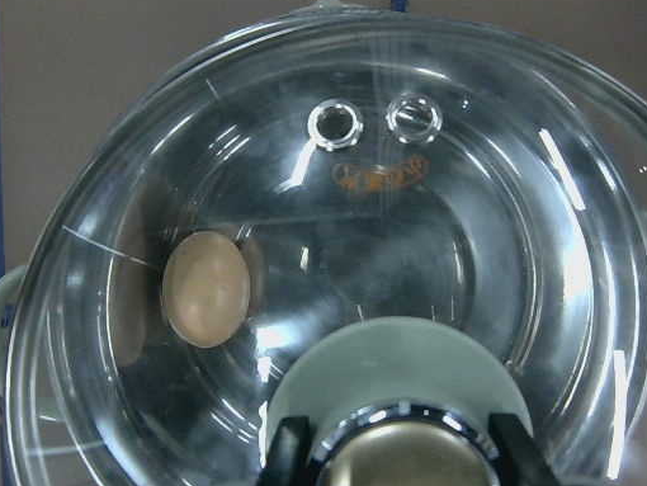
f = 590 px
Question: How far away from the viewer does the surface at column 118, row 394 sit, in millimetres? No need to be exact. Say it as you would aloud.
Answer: two hundred thirty-three millimetres

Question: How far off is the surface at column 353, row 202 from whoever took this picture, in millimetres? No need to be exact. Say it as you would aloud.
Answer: two hundred eighty-one millimetres

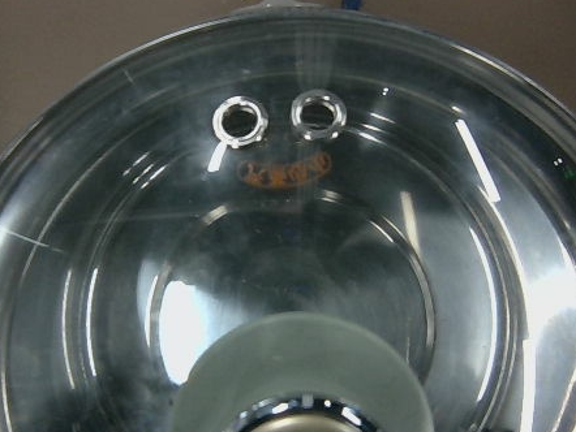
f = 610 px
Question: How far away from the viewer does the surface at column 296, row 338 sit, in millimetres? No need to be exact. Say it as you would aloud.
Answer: one hundred forty-eight millimetres

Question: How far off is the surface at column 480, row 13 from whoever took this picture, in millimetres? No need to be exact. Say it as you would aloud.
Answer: three hundred fifteen millimetres

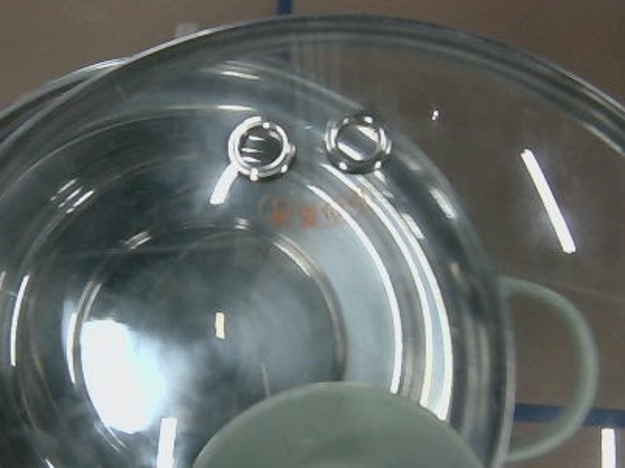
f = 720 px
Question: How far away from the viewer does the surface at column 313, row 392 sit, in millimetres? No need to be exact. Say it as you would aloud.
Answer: one hundred fifty-nine millimetres

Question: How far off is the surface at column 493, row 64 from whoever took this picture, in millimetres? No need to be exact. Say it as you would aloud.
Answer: two hundred nine millimetres

